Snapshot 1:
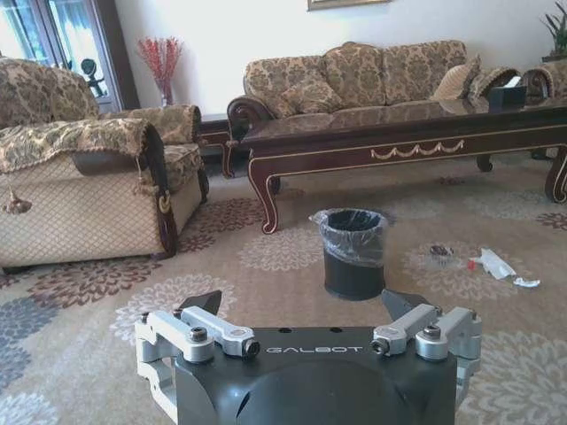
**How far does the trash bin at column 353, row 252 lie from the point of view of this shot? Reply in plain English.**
It's 4 ft away.

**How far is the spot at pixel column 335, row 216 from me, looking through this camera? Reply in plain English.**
I'd estimate 4 ft.

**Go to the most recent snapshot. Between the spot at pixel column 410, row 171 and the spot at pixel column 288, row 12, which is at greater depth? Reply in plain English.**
Farther: the spot at pixel column 288, row 12

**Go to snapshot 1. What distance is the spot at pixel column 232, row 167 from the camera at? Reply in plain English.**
It's about 11 ft away.

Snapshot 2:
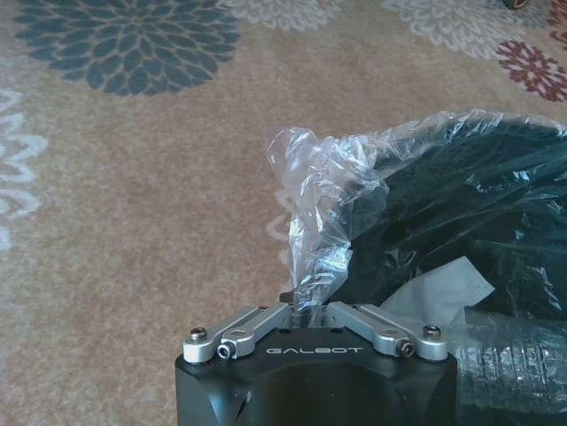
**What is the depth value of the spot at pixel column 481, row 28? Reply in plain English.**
Maybe 3 ft.

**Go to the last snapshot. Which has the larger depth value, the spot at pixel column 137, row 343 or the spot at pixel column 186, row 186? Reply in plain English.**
That's the spot at pixel column 186, row 186.

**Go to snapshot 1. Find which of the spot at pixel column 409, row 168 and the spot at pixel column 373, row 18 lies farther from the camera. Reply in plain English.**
The spot at pixel column 373, row 18, it's more distant.

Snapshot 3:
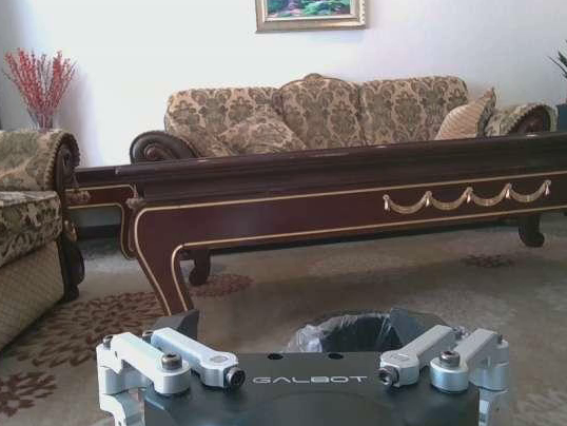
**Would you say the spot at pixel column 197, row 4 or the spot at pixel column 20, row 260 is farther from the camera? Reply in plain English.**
It would be the spot at pixel column 197, row 4.

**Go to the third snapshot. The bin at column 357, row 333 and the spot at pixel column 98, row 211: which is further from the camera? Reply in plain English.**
The spot at pixel column 98, row 211, I'd say.

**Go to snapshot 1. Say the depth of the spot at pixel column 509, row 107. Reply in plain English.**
Roughly 6 ft from the viewpoint.

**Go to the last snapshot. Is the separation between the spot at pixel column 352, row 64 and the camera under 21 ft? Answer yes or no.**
Yes.

